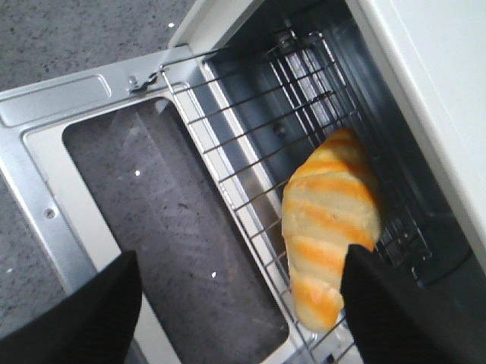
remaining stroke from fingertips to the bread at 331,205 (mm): 124
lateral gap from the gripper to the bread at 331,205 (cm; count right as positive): 6
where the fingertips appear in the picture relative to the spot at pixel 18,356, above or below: above
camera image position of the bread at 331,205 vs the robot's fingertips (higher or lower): higher
